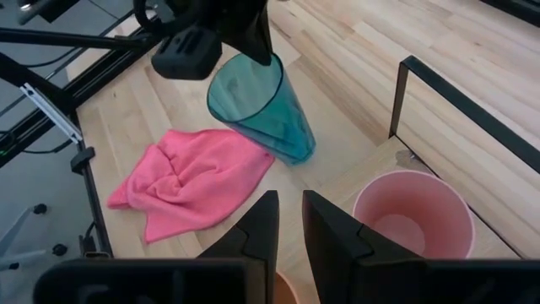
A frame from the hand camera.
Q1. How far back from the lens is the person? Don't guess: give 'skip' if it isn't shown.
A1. skip

Q2. Find a pink cup. Give the pixel, then the depth in inches. Don't guess: give 'skip' if it isn't shown.
A2. (412, 214), 11.3 inches

